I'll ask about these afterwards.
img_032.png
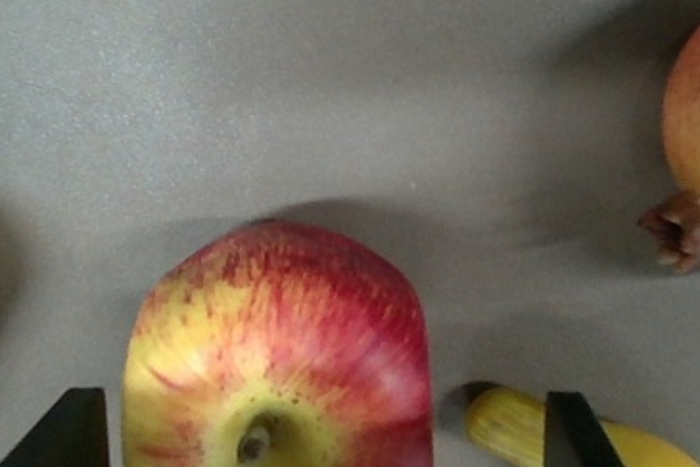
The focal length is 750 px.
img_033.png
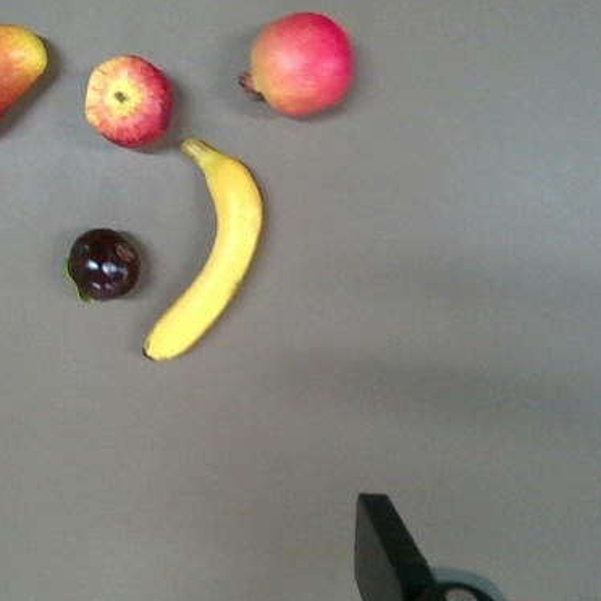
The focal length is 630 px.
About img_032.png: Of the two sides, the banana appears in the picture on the right.
